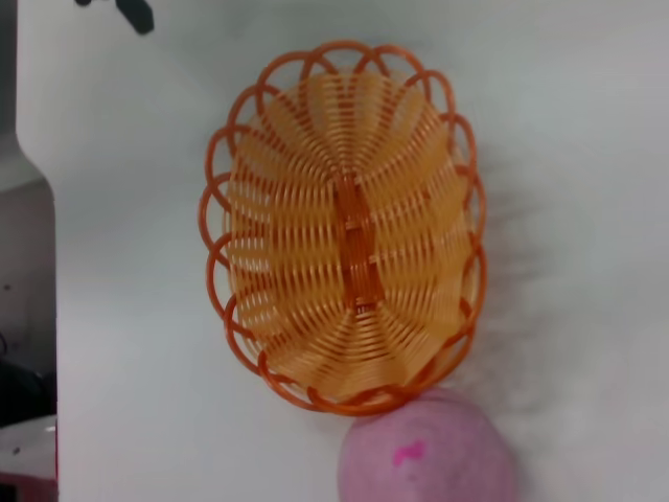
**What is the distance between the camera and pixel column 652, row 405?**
The depth is 25.7 cm.

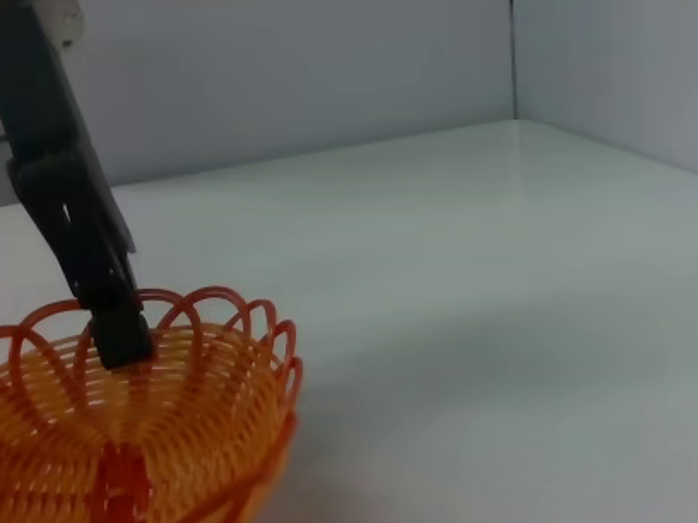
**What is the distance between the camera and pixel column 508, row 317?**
The depth is 50.6 cm.

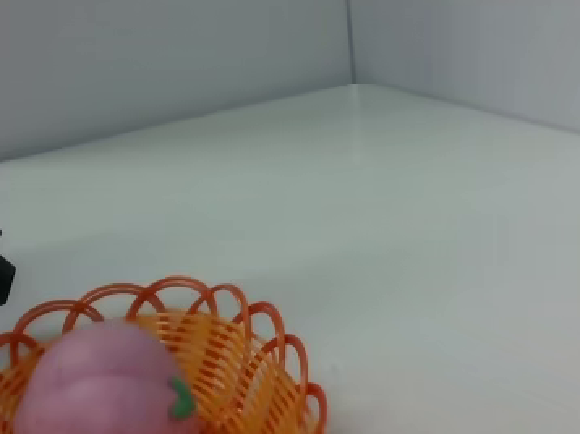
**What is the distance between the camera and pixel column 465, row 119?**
The depth is 77.9 cm.

